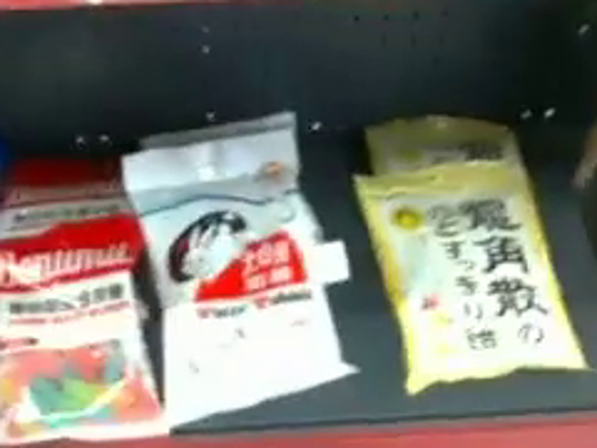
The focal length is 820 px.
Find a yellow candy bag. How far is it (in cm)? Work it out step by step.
Location: (453, 220)
Edges: (388, 294), (545, 254)
Size in the image = sqrt((545 - 388)**2 + (294 - 254)**2) = 162 px
Physical size ~ 12.9 cm
Depth = focal length * physical size / size in the image = 820 * 12.9 / 162 = 65.3 cm
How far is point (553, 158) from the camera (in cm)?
72.5
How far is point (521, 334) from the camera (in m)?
0.599
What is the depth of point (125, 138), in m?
0.754
